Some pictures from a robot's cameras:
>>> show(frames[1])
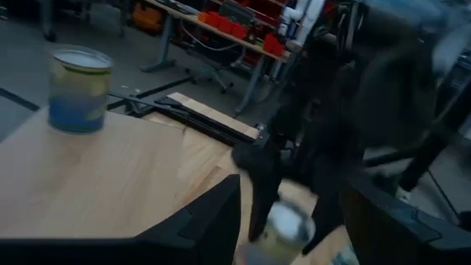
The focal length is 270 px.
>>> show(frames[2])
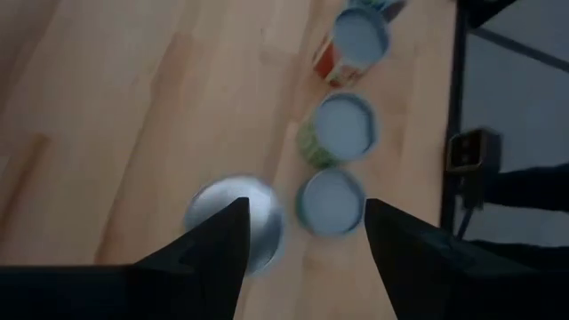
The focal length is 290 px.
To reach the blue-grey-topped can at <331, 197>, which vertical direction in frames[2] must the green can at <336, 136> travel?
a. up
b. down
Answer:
b. down
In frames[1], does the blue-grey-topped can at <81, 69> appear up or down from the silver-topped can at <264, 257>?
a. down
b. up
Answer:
b. up
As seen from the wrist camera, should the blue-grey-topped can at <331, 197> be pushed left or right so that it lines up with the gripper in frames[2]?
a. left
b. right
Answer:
a. left
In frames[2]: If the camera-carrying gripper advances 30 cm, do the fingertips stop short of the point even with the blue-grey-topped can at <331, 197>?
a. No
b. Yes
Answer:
a. No
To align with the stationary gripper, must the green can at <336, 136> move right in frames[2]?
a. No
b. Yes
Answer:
a. No
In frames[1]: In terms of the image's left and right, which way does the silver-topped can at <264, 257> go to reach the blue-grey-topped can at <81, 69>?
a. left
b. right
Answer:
a. left
